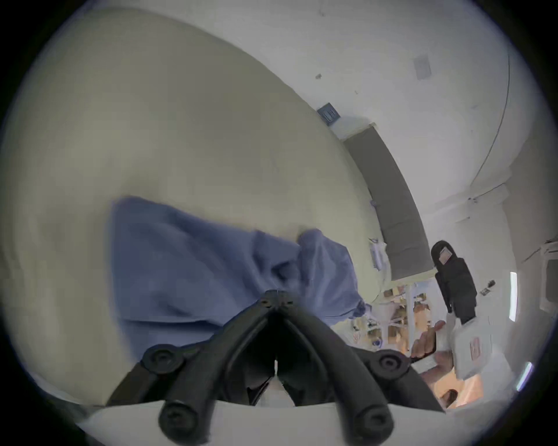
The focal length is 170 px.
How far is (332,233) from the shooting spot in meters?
0.40

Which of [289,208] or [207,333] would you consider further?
[289,208]

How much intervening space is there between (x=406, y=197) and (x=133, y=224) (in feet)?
3.86

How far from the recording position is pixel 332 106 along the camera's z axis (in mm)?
947

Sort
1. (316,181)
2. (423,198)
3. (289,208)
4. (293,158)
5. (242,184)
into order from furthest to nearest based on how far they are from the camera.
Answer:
(423,198)
(316,181)
(293,158)
(289,208)
(242,184)

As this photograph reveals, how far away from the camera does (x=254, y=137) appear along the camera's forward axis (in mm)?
282

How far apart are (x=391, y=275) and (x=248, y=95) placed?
108.4 cm

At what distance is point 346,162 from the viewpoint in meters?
0.88

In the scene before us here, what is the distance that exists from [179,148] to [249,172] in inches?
4.29

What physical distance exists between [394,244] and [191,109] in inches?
42.73

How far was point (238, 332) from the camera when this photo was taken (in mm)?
62

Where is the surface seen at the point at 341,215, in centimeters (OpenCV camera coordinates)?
(19.5, -2.8, 49.5)

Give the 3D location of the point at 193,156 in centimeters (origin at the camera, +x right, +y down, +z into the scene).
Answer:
(-10.5, -8.3, 17.3)

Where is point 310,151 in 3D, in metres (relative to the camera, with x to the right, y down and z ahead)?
(0.098, -0.229, 0.481)

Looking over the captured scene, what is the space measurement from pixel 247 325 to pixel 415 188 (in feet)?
6.34

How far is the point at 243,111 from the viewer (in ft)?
0.92

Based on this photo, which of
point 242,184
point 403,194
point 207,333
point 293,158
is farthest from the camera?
point 403,194

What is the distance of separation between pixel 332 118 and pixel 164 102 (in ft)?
4.08

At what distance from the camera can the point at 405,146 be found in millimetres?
1315

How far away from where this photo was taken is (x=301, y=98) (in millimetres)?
790

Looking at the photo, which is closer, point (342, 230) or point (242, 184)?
point (242, 184)

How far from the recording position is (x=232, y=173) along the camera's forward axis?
21.4cm

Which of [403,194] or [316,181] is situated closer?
[316,181]
